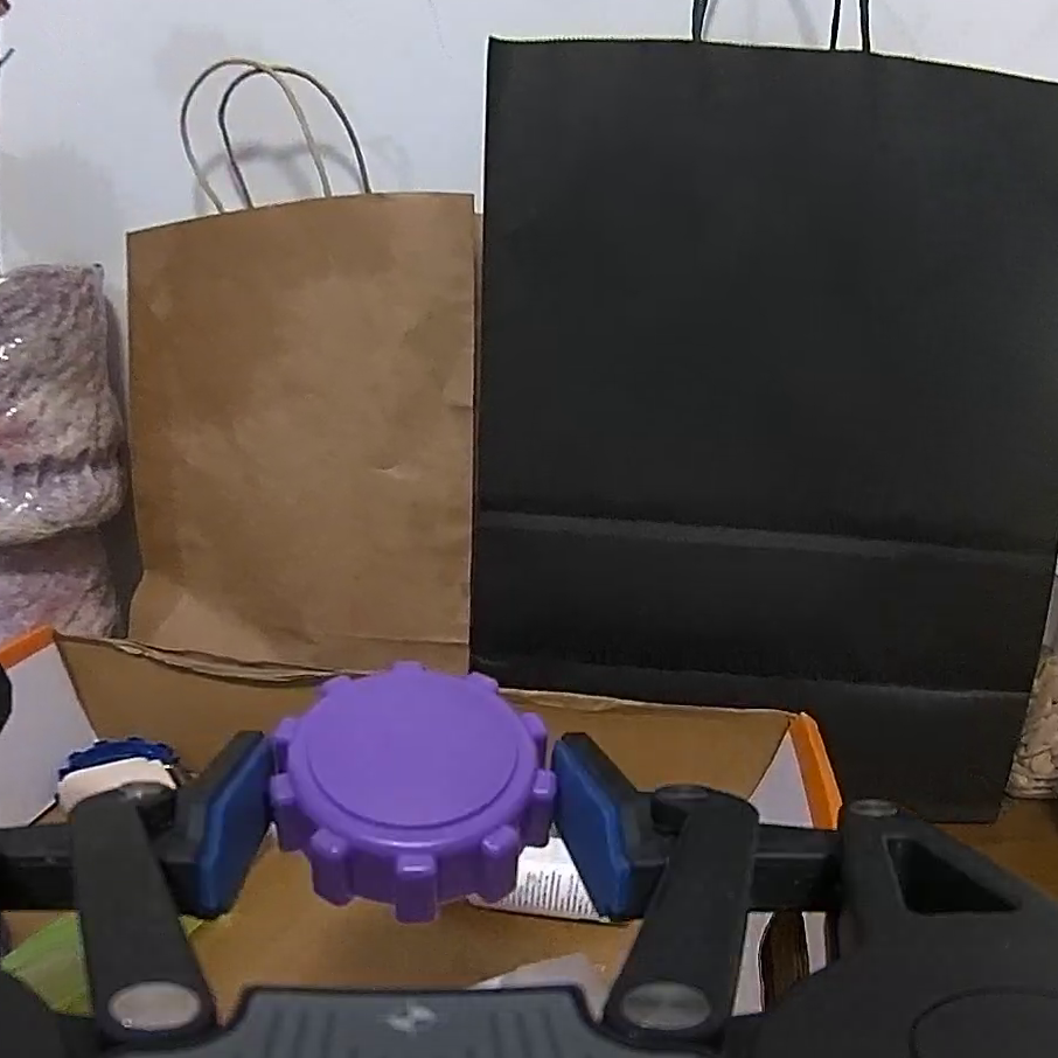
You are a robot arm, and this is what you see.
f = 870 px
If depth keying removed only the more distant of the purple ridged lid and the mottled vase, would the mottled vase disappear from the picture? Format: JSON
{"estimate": "yes"}

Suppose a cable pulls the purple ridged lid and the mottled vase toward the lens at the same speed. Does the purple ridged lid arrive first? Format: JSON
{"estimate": "yes"}

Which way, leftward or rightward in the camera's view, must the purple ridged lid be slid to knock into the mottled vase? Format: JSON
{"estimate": "leftward"}

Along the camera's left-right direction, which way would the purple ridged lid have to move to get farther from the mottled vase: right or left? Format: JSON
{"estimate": "right"}

